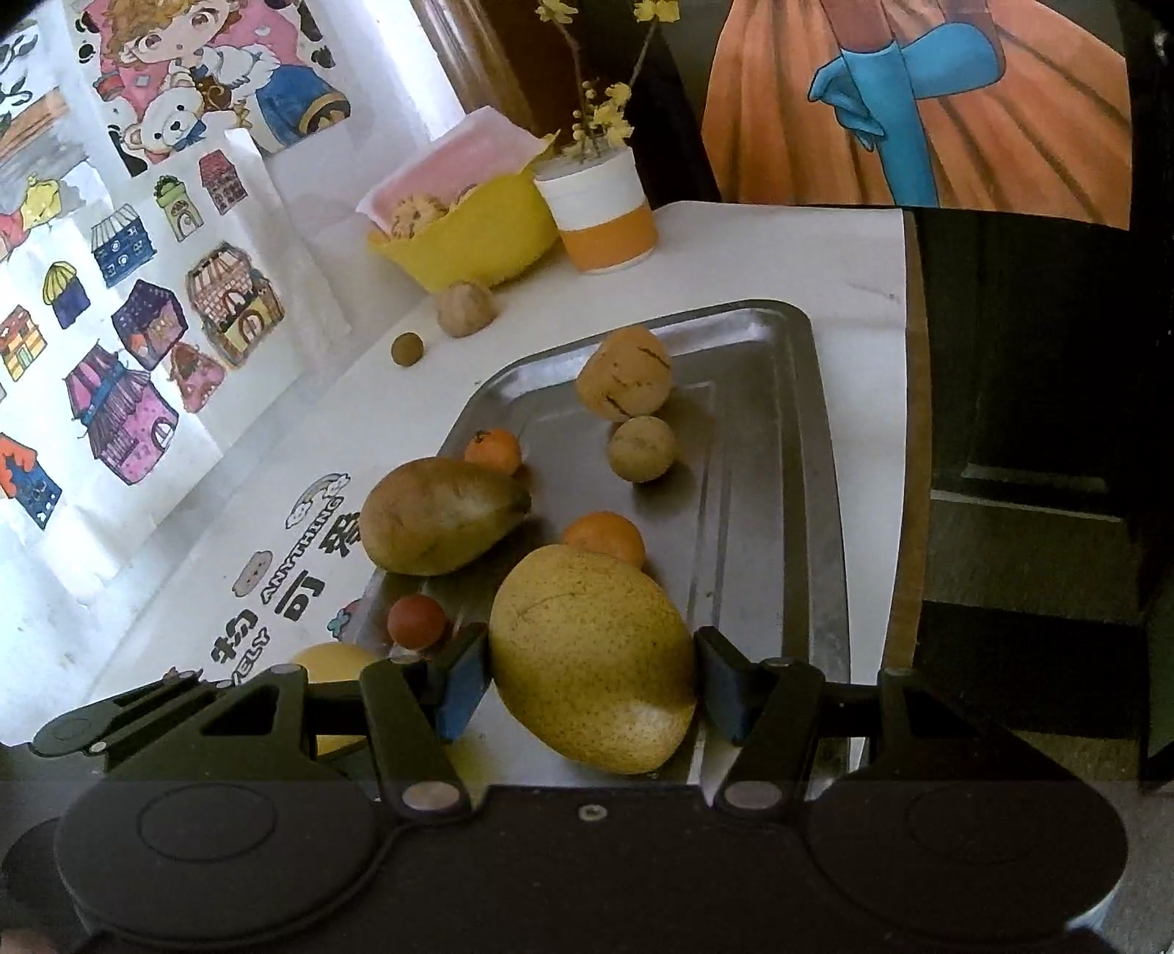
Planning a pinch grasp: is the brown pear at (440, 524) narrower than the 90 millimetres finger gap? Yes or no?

yes

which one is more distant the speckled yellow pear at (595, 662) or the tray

the tray

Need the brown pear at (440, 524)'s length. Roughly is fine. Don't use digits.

seventy-seven millimetres

